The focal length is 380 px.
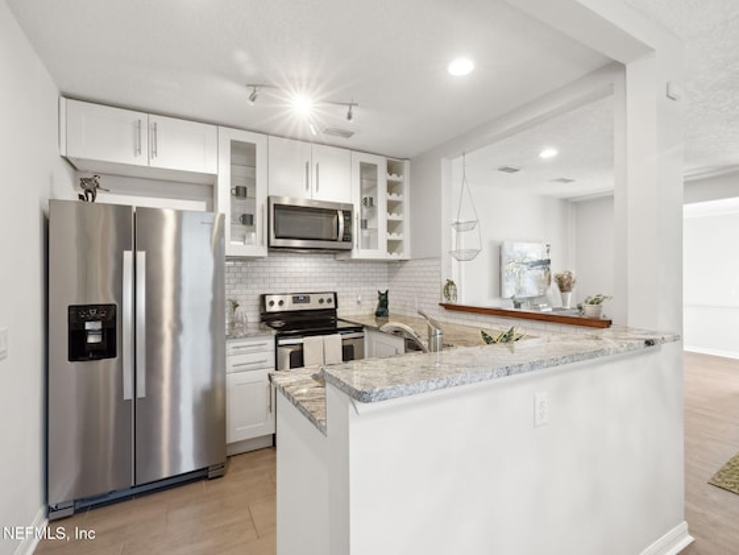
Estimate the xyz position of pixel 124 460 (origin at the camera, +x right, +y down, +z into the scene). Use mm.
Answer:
(-1503, 1123, 2326)

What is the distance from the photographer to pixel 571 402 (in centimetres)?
140

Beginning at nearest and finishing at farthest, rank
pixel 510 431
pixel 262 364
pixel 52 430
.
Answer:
pixel 510 431, pixel 52 430, pixel 262 364

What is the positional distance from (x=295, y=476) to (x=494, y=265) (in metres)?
4.84

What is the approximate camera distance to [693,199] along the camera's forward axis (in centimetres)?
490

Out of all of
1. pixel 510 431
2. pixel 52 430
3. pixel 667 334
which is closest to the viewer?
pixel 510 431

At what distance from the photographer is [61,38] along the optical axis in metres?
2.02

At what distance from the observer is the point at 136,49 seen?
6.98ft

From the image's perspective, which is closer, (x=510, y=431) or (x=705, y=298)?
(x=510, y=431)

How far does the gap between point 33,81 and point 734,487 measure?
15.8ft

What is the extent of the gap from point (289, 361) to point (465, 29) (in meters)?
2.57

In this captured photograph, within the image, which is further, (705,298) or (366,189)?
(705,298)

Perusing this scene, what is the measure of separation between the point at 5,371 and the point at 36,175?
3.60 ft

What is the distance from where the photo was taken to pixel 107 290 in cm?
229

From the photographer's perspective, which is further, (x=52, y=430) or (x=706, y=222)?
(x=706, y=222)

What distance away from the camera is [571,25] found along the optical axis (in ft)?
5.62

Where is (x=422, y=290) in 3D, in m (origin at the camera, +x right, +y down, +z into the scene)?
(0.55, 0.14, 3.94)

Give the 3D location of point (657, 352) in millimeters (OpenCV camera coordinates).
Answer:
(1369, 357, 1788)

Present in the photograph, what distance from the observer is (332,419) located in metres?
1.01

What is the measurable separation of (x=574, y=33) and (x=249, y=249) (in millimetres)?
2675

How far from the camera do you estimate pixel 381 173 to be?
3.96 meters

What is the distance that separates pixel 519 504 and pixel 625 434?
27.0 inches

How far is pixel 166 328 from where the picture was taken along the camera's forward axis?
2448mm
